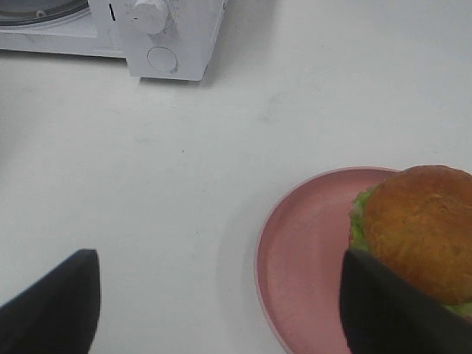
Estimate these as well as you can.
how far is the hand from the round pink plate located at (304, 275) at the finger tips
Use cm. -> 26.3
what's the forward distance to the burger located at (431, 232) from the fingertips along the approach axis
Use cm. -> 12.9
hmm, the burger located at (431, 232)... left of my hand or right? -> right
